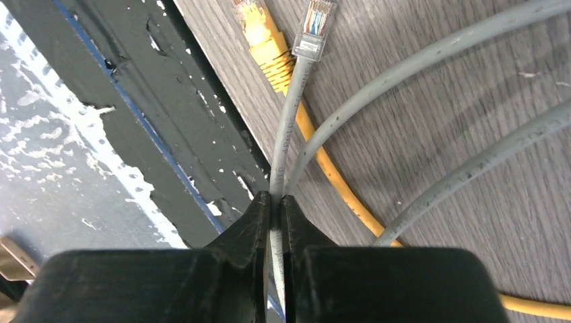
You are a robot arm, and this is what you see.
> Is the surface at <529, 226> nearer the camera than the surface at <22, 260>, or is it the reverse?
It's the surface at <529, 226>.
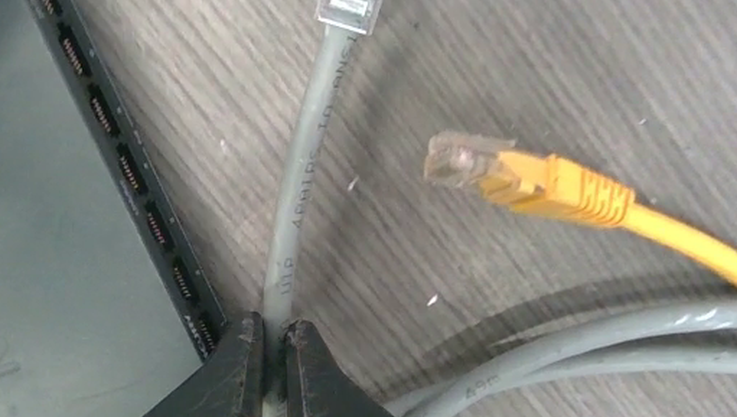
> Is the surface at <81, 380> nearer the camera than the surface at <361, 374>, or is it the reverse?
It's the surface at <81, 380>.
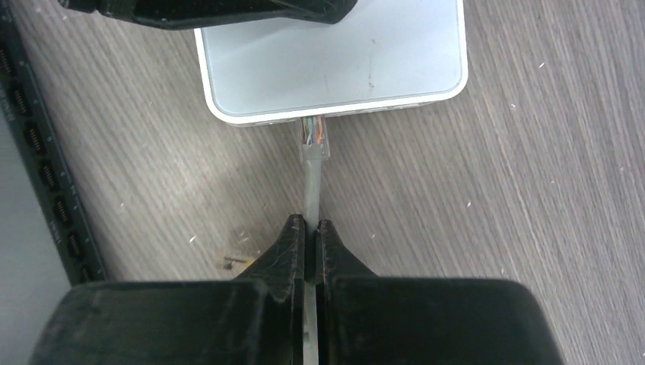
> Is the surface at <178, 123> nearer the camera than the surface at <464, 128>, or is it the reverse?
It's the surface at <178, 123>.
